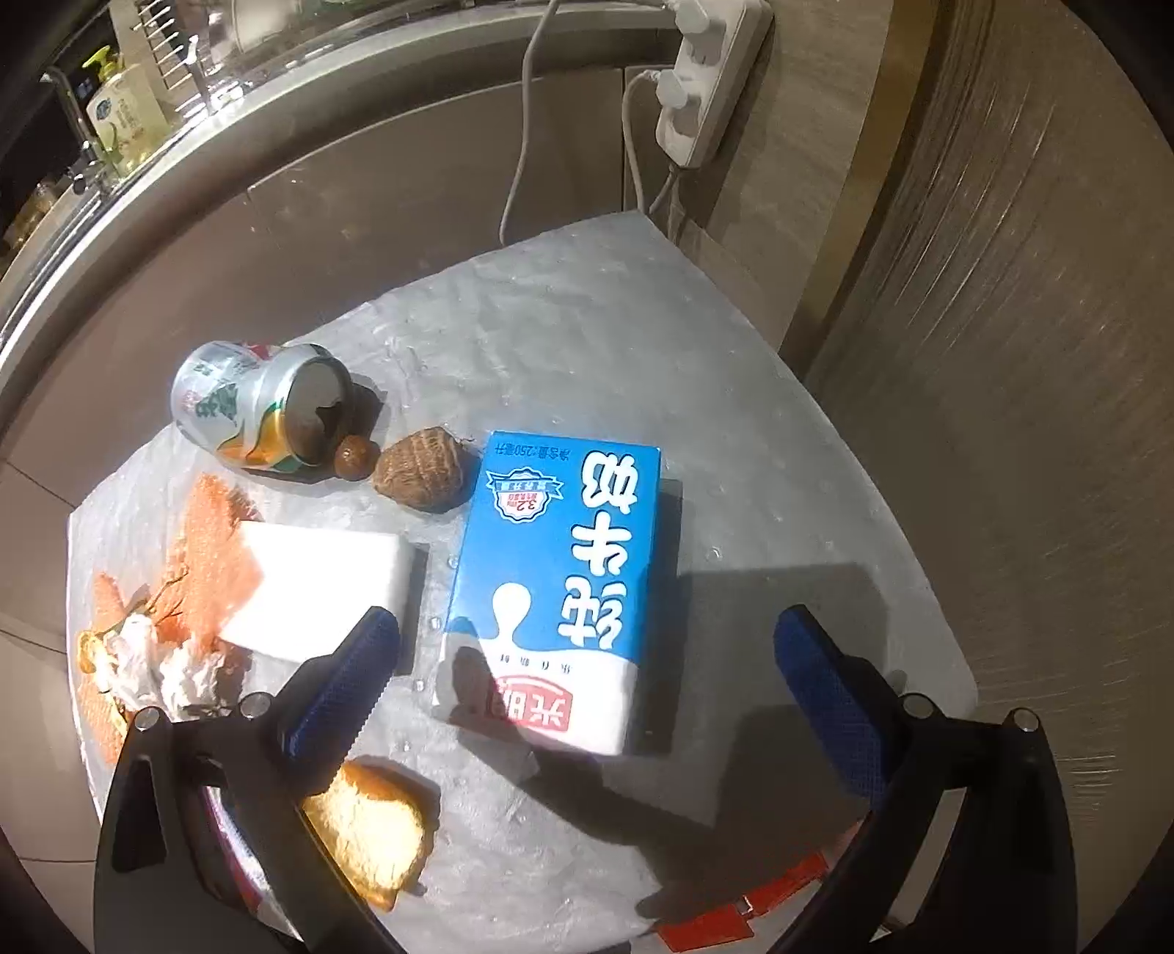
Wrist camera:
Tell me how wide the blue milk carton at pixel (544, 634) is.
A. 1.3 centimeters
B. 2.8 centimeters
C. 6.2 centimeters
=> C
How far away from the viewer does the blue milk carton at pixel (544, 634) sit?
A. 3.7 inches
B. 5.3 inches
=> B
